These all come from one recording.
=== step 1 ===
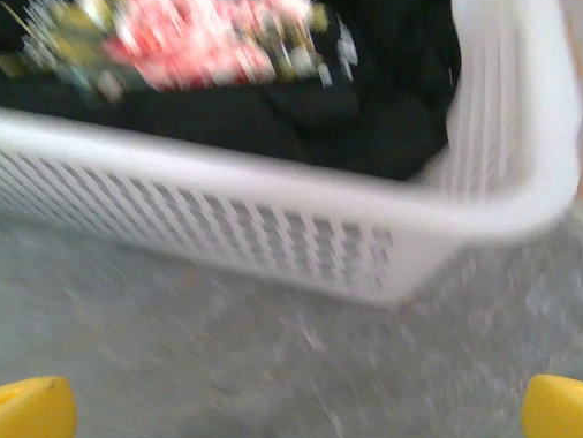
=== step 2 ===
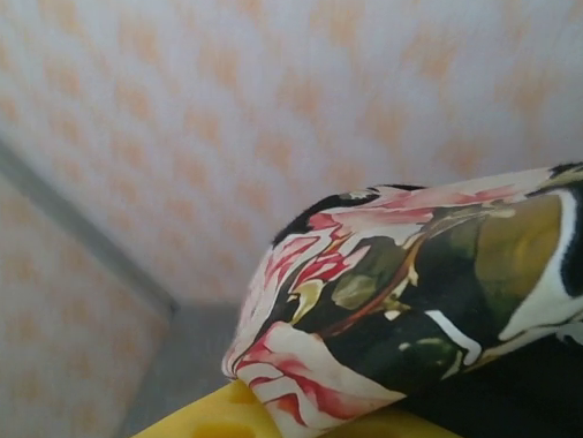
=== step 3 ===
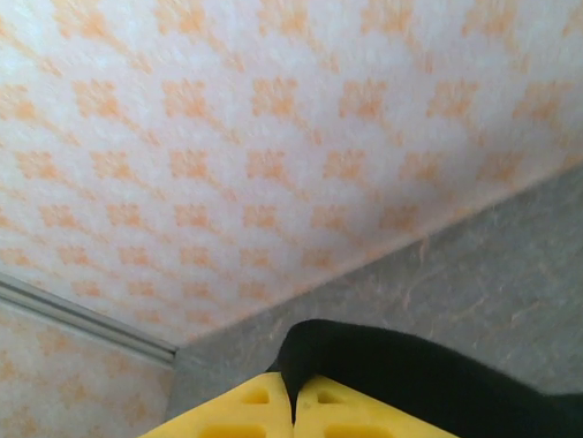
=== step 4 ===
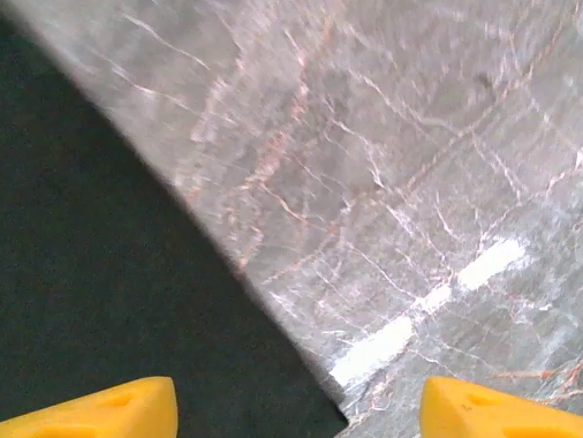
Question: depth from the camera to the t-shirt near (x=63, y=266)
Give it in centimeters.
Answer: 15.0

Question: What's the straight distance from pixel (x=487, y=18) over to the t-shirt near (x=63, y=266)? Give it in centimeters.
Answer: 15.3

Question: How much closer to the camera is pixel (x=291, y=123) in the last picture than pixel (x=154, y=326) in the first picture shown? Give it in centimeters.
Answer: 8.2

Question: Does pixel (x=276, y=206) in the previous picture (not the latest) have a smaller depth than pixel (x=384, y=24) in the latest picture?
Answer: No

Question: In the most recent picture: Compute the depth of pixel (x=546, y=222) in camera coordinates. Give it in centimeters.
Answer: 14.3

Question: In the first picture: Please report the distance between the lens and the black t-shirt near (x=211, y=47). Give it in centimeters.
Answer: 27.8

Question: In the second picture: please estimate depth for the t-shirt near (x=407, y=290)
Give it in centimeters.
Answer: 6.0

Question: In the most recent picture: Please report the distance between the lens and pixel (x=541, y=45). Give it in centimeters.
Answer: 13.0

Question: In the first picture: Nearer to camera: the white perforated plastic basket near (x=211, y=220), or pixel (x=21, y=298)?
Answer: white perforated plastic basket near (x=211, y=220)

